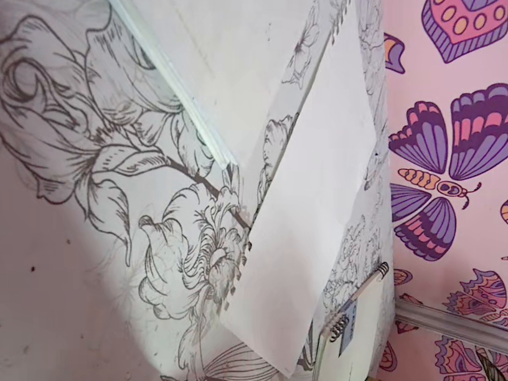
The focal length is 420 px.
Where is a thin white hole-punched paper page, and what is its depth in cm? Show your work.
Location: (301, 222)
Edges: (253, 349), (362, 62)
Apparent size = √((362 − 253)² + (349 − 62)²) = 307 px
Real size ≈ 25.3 cm
Distance from the camera = focal length × real size ÷ apparent size = 420 × 25.3 ÷ 307 = 34.6 cm
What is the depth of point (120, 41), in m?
0.15
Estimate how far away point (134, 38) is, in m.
0.16
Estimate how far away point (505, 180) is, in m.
0.53
